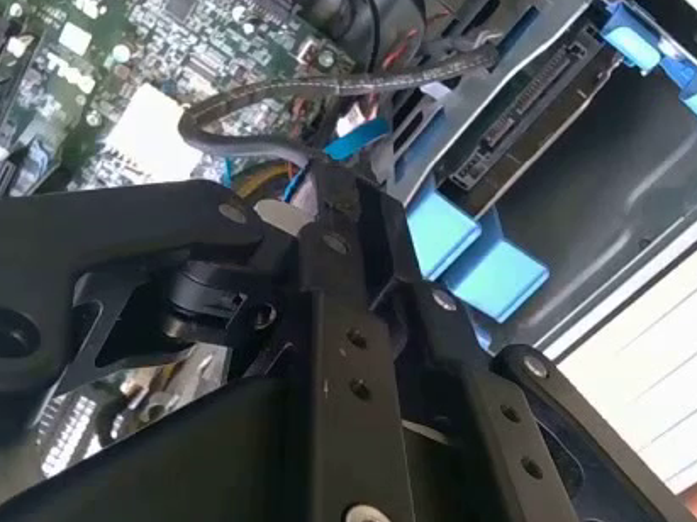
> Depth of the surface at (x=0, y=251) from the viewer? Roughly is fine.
The surface at (x=0, y=251) sits about 3 in away.
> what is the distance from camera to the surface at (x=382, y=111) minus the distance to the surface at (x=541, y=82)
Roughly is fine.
Roughly 3 in farther from the camera.
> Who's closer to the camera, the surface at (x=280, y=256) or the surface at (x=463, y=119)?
The surface at (x=280, y=256), I think.
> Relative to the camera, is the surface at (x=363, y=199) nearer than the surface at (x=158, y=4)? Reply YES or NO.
YES.
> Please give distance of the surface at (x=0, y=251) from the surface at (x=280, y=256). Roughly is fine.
Best guess: 2 in.
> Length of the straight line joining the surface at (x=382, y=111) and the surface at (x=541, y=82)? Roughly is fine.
Straight line: 4 in.
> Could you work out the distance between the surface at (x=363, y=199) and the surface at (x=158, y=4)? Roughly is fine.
Roughly 9 in.
